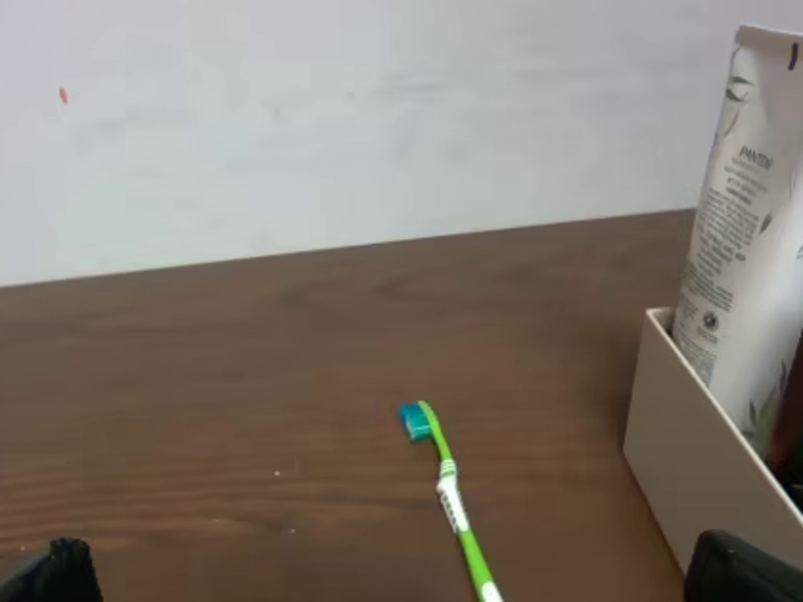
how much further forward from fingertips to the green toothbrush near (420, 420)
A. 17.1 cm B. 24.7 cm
B
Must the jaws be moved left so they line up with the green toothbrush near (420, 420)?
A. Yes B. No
B
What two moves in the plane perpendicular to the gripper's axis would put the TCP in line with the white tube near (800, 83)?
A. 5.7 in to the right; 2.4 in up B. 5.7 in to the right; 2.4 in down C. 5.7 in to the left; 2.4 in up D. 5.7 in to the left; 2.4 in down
A
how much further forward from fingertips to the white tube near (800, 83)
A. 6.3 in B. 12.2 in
A
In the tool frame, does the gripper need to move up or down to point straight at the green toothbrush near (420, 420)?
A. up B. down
B
